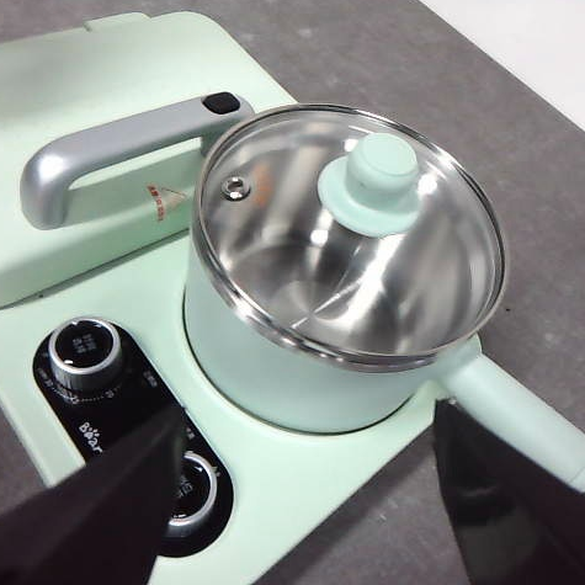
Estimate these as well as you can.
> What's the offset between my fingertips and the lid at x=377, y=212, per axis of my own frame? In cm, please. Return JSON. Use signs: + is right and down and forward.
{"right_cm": 3.0, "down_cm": -1.4, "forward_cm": 13.7}
